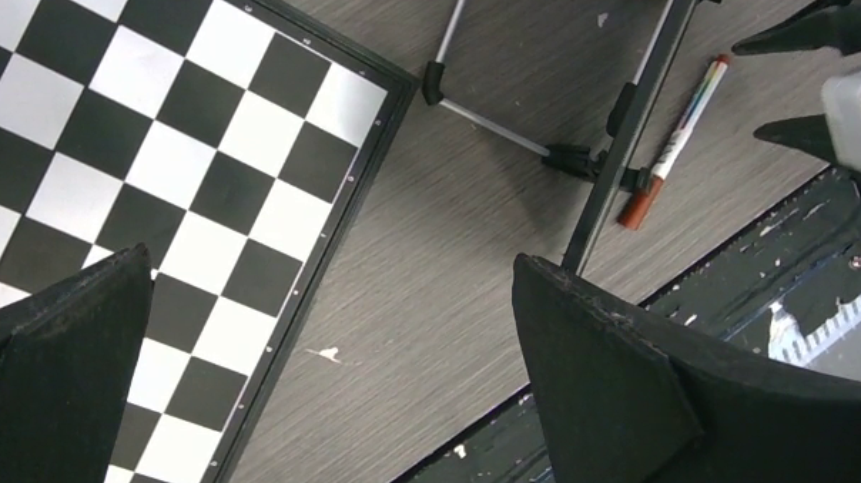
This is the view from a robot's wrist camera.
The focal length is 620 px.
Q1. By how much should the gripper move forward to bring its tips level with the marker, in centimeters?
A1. 17.1 centimetres

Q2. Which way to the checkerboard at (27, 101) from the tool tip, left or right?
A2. left

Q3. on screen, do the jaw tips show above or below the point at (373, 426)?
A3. above

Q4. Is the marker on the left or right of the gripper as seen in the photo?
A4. right

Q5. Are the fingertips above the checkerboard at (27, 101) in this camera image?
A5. no

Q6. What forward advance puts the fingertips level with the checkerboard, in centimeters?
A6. 14.3 centimetres

